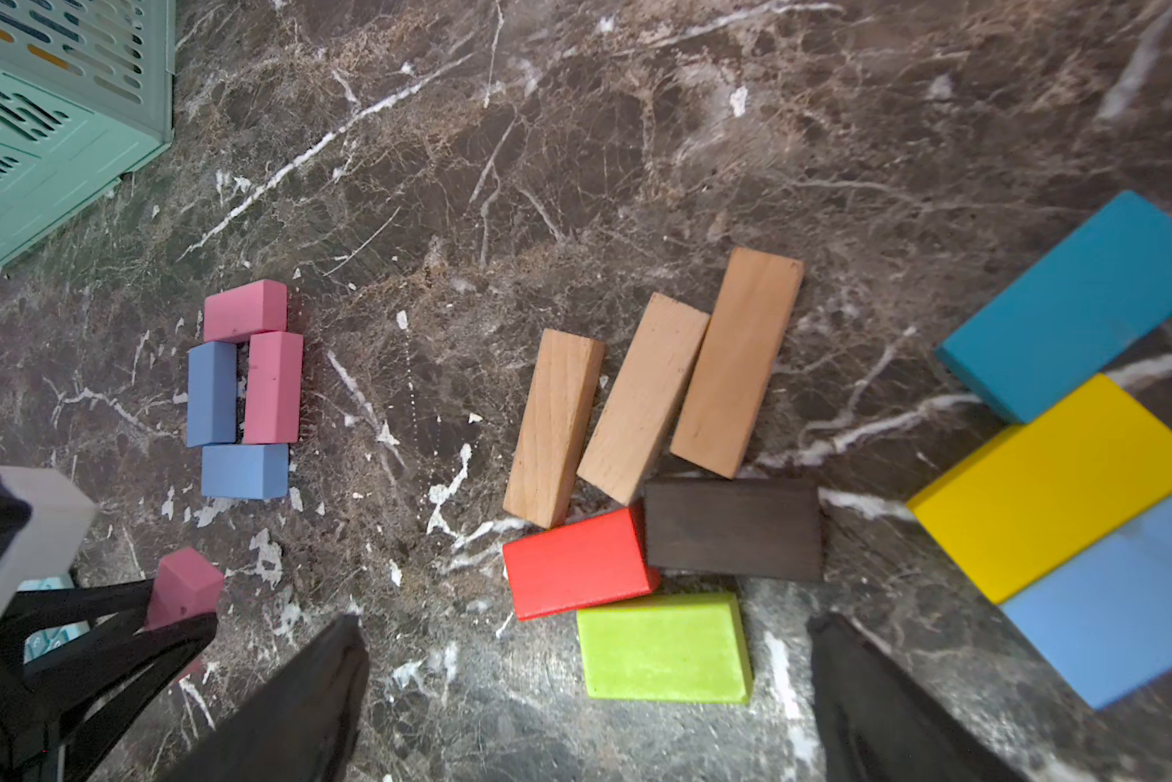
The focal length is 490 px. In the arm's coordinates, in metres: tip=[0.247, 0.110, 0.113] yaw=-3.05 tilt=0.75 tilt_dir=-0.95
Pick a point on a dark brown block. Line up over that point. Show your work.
Dark brown block: pixel (738, 528)
Where the gripper would land: (696, 557)
Error right in the image ≈ 0.015 m
Error up in the image ≈ 0.011 m
Image right, in the arm's axes = (cos(yaw), sin(yaw)) = (cos(-3.05), sin(-3.05)) = (-0.996, -0.091)
Image up, in the arm's axes = (-sin(yaw), cos(yaw)) = (0.091, -0.996)
Move = error right × image right + error up × image up = 0.015 × (-0.996, -0.091) + 0.011 × (0.091, -0.996) = (-0.014, -0.012) m
Target = tip + move = (0.247, 0.110) + (-0.014, -0.012) = (0.233, 0.098) m
Length of the move = √((-0.014)² + (-0.012)²) = 0.018 m
Lined up before moving (within 0.02 m)? 0.018 < 0.02, so yes
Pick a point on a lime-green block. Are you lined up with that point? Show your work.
Lime-green block: pixel (660, 646)
Where the gripper would land: (696, 557)
Error right in the image ≈ -0.015 m
Error up in the image ≈ -0.030 m
Image right, in the arm's axes = (cos(yaw), sin(yaw)) = (cos(-3.05), sin(-3.05)) = (-0.996, -0.091)
Image up, in the arm's axes = (-sin(yaw), cos(yaw)) = (0.091, -0.996)
Move = error right × image right + error up × image up = -0.015 × (-0.996, -0.091) + (-0.030) × (0.091, -0.996) = (0.012, 0.031) m
Target = tip + move = (0.247, 0.110) + (0.012, 0.031) = (0.259, 0.141) m
Length of the move = √(0.012² + 0.031²) = 0.033 m
Lined up (within 0.02 m)? 0.033 ≥ 0.02, so no
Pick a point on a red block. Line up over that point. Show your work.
Red block: pixel (572, 568)
Where the gripper would land: (696, 557)
Error right in the image ≈ -0.049 m
Error up in the image ≈ -0.008 m
Image right, in the arm's axes = (cos(yaw), sin(yaw)) = (cos(-3.05), sin(-3.05)) = (-0.996, -0.091)
Image up, in the arm's axes = (-sin(yaw), cos(yaw)) = (0.091, -0.996)
Move = error right × image right + error up × image up = -0.049 × (-0.996, -0.091) + (-0.008) × (0.091, -0.996) = (0.048, 0.012) m
Target = tip + move = (0.247, 0.110) + (0.048, 0.012) = (0.295, 0.122) m
Length of the move = √(0.048² + 0.012²) = 0.049 m
Lined up before moving (within 0.02 m)? 0.049 ≥ 0.02, so no
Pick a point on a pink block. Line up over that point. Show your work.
Pink block: pixel (247, 310)
Where the gripper would land: (696, 557)
Error right in the image ≈ -0.268 m
Error up in the image ≈ 0.112 m
Image right, in the arm's axes = (cos(yaw), sin(yaw)) = (cos(-3.05), sin(-3.05)) = (-0.996, -0.091)
Image up, in the arm's axes = (-sin(yaw), cos(yaw)) = (0.091, -0.996)
Move = error right × image right + error up × image up = -0.268 × (-0.996, -0.091) + 0.112 × (0.091, -0.996) = (0.277, -0.087) m
Target = tip + move = (0.247, 0.110) + (0.277, -0.087) = (0.524, 0.023) m
Length of the move = √(0.277² + (-0.087)²) = 0.290 m
Lined up before moving (within 0.02 m)? 0.290 ≥ 0.02, so no
